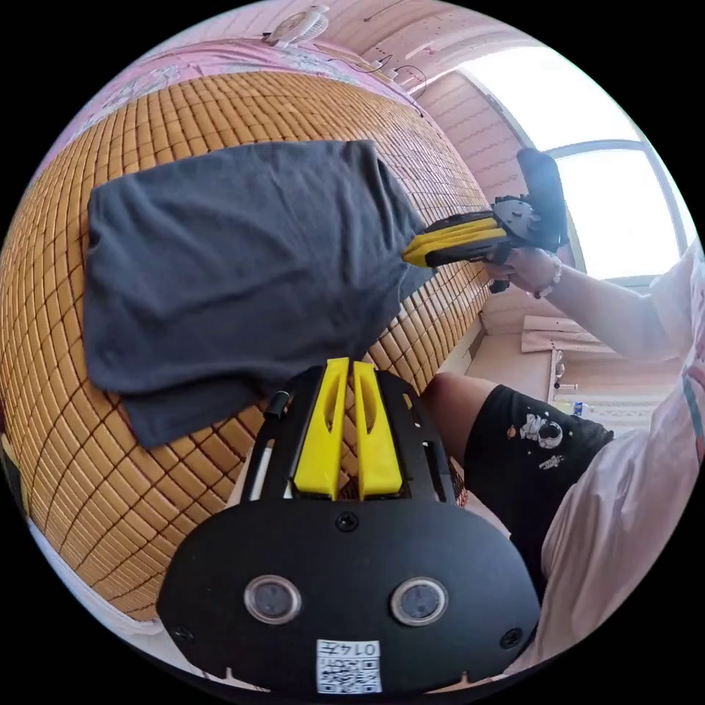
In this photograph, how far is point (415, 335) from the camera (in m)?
0.322

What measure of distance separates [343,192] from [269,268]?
17.1 centimetres

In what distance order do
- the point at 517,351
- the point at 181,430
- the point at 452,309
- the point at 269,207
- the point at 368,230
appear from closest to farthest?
the point at 181,430
the point at 269,207
the point at 368,230
the point at 452,309
the point at 517,351

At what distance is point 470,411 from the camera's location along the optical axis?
33.0 centimetres

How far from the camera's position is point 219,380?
168 mm

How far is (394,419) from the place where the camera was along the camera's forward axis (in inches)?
3.28

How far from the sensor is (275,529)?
0.138ft

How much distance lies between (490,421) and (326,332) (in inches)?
11.80

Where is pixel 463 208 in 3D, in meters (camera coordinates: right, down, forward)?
(0.335, -0.460, 0.483)

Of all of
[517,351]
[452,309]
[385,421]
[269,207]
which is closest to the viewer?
[385,421]

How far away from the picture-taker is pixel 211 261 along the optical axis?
0.512ft

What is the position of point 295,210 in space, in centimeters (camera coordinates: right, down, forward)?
(-7.0, -17.7, 20.4)

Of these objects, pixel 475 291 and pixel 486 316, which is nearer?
pixel 475 291

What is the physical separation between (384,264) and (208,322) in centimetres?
23.2

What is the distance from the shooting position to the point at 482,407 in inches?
12.44

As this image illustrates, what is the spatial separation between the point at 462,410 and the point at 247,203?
0.442m

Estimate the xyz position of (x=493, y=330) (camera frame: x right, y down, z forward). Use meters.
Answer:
(1.226, -0.259, 1.578)

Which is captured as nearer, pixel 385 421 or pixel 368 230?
pixel 385 421

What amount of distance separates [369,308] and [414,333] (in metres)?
0.103

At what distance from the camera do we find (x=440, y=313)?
362 mm

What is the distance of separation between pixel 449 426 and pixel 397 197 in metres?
0.420

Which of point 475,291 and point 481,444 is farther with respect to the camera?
point 475,291

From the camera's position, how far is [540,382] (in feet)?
3.173
